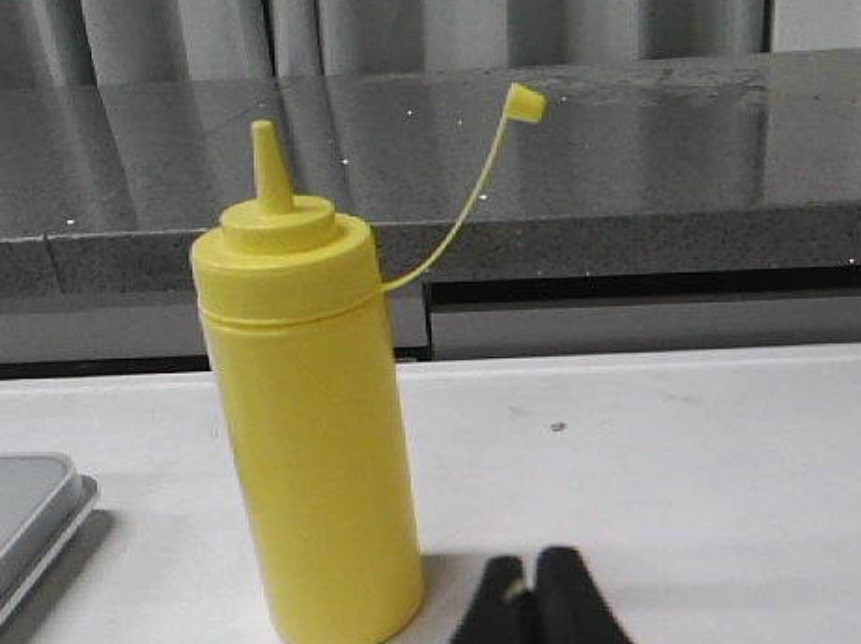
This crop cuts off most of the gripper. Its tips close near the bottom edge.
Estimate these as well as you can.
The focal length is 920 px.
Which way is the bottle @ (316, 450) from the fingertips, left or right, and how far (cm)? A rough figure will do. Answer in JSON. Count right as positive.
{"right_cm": -8}
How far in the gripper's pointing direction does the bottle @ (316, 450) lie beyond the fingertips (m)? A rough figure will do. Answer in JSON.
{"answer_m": 0.19}
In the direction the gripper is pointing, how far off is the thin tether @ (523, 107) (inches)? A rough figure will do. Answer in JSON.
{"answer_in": 8}
